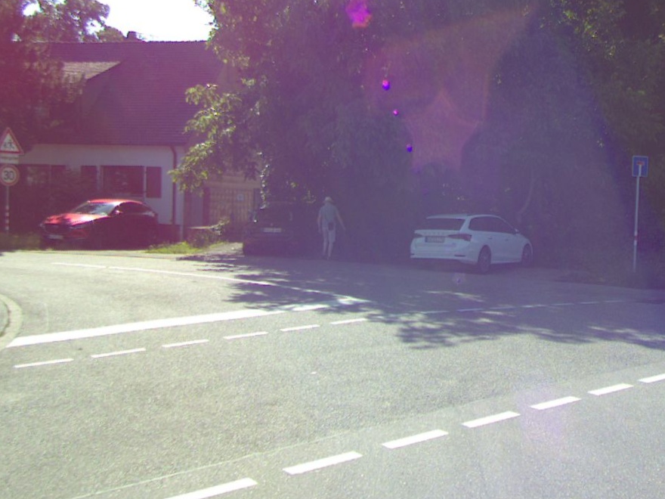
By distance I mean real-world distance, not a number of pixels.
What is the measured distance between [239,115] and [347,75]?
4.21m

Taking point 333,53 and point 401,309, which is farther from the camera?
point 333,53

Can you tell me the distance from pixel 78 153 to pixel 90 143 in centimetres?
64

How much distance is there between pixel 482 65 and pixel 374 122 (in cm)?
427

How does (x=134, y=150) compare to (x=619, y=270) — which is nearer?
(x=619, y=270)

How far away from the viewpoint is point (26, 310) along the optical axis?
10854 mm

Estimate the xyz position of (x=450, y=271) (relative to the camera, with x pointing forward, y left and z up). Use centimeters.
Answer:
(1706, -274, -50)

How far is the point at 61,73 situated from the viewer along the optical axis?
1264 inches

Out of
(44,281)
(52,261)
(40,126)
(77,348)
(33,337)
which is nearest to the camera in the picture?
(77,348)

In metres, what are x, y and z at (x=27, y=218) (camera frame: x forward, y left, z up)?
(29.05, 10.94, 1.13)

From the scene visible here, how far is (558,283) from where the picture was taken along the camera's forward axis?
48.9 feet

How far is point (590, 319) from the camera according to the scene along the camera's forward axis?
31.7ft

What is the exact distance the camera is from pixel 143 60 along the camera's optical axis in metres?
33.1

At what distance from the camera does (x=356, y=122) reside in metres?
17.9

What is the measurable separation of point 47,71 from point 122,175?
14.8 feet

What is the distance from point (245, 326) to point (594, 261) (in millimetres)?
13251

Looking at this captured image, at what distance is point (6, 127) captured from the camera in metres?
27.4

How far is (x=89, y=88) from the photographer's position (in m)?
31.7

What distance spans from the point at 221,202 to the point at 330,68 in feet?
39.3

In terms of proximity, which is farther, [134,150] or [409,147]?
[134,150]

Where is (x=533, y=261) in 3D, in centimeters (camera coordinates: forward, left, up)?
(2089, -574, -36)

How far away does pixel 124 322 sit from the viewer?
31.6 ft

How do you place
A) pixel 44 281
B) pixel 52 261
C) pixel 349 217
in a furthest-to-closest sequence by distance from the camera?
pixel 349 217 → pixel 52 261 → pixel 44 281
